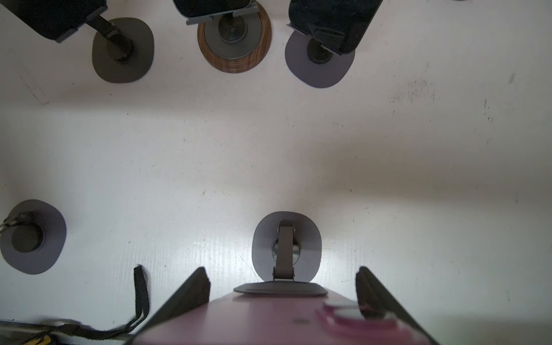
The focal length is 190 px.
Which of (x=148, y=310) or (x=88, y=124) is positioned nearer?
(x=148, y=310)

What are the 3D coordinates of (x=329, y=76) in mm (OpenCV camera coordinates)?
(63, -110, 245)

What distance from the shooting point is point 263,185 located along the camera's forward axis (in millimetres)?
238

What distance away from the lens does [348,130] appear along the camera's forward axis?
0.24 meters

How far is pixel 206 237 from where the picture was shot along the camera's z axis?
23.5cm

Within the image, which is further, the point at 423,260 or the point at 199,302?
the point at 423,260

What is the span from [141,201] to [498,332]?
441 mm

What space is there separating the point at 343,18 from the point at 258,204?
0.19 m

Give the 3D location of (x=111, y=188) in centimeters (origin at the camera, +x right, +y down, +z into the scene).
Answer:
(-21.4, 2.3, 24.5)

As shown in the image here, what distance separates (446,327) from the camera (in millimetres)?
219

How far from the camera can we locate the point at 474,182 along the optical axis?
0.23m

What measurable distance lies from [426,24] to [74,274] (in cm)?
53.0

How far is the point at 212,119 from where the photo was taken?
0.811 ft

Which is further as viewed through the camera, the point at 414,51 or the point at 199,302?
the point at 414,51

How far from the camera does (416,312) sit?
0.726 ft

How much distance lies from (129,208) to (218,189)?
0.377 ft

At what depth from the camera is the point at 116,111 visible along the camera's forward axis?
253 mm
